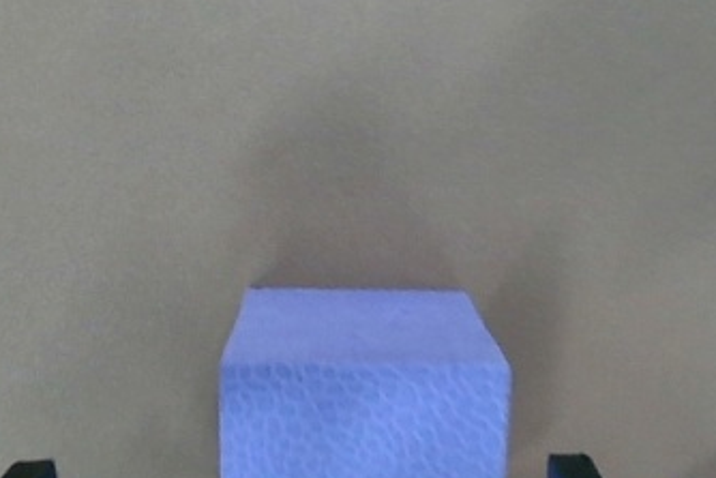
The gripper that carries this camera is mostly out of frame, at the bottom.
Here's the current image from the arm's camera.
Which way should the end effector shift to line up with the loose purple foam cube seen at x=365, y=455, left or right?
right
